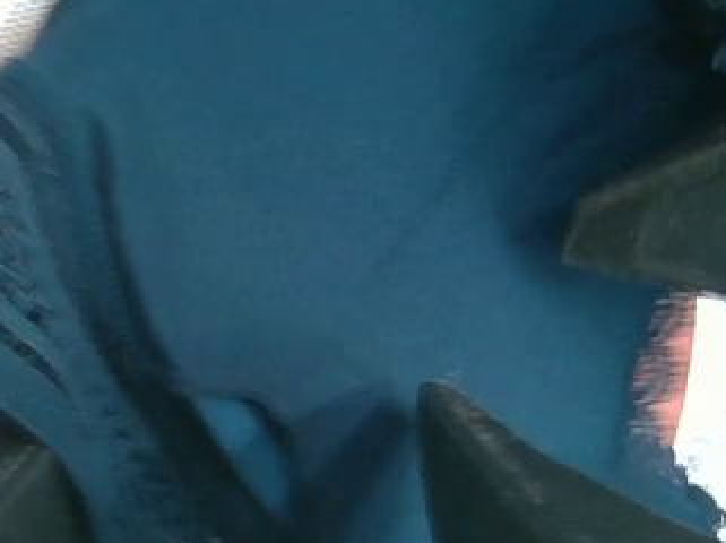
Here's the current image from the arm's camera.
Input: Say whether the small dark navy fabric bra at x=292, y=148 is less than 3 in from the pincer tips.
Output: Yes
